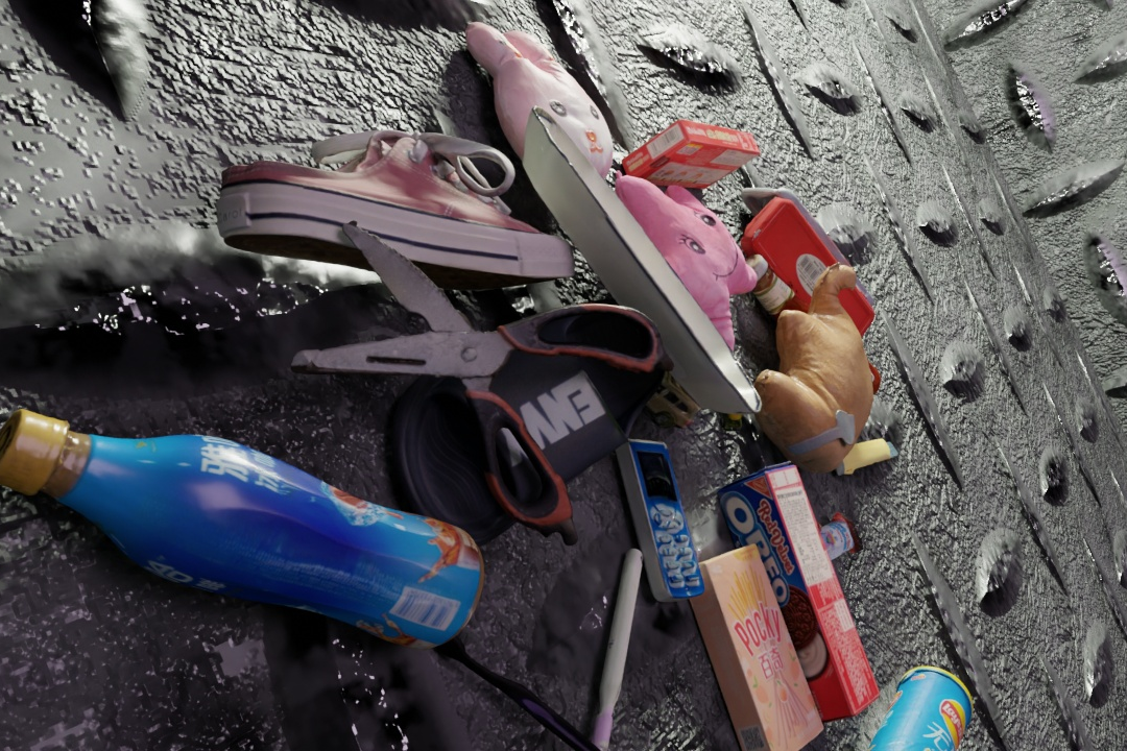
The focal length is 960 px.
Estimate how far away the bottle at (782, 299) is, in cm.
102.4
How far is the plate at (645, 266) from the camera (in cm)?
68.9
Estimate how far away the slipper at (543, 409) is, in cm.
62.5
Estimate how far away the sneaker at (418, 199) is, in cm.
58.0
